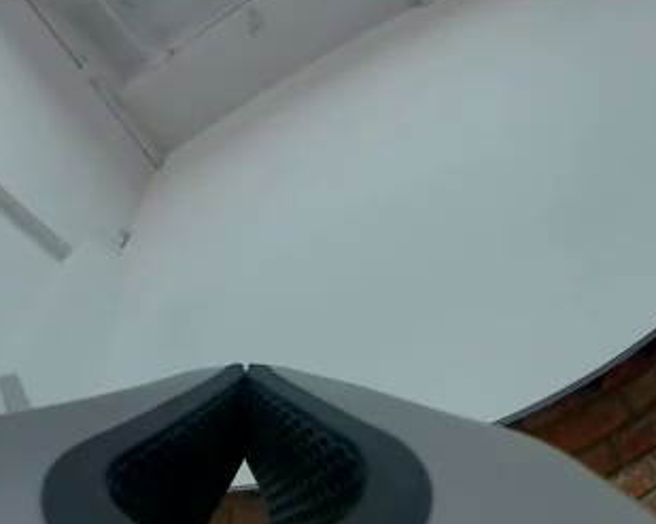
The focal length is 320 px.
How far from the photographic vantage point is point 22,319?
0.709 meters

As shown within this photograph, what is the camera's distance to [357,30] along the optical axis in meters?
1.507

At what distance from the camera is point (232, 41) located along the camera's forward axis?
4.580 feet

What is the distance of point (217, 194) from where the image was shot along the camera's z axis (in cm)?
111.0

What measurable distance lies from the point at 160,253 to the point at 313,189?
0.599m

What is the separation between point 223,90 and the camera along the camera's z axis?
5.148 feet

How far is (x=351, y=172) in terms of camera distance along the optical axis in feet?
2.801

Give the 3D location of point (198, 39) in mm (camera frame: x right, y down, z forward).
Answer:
(-643, -1181, 1340)

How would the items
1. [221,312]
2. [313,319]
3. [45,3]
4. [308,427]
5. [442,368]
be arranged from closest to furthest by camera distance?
[308,427]
[442,368]
[313,319]
[221,312]
[45,3]

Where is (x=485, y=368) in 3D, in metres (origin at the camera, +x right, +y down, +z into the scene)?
(0.229, 0.155, 0.459)

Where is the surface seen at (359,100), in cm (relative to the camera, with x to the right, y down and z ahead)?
(13.3, -57.5, 107.9)

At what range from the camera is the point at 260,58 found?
1495 millimetres

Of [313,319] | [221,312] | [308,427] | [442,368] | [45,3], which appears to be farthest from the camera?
[45,3]

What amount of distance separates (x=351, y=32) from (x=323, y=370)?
172.6cm

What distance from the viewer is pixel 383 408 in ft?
0.289

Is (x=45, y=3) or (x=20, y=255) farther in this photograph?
(x=45, y=3)

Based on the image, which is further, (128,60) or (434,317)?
(128,60)

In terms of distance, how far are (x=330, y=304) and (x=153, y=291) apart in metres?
0.603

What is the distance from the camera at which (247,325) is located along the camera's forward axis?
2.242 ft

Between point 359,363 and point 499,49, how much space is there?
1066 mm

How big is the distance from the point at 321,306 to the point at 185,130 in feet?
5.212

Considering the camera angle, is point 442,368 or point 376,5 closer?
point 442,368

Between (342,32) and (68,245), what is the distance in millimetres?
1702
